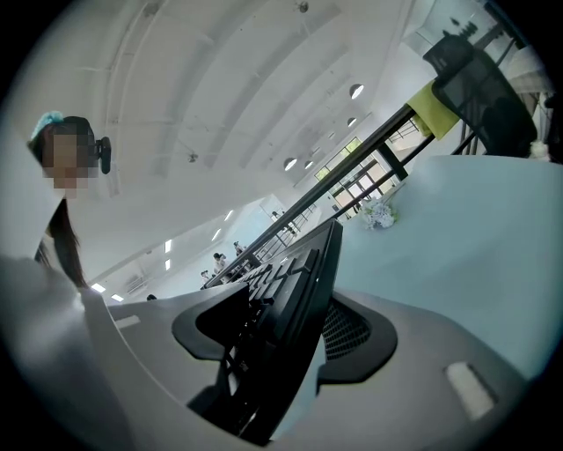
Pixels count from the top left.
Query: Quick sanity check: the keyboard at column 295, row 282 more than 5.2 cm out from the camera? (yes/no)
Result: yes
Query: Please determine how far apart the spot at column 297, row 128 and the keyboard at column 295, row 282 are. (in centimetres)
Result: I get 526.7 cm.
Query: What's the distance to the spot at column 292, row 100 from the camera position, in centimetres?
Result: Its depth is about 305.0 cm.
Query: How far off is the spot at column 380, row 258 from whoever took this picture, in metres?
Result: Depth: 0.292 m.
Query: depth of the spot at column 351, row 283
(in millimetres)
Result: I'd say 307 mm.
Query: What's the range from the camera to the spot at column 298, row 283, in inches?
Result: Somewhere near 3.3 in.
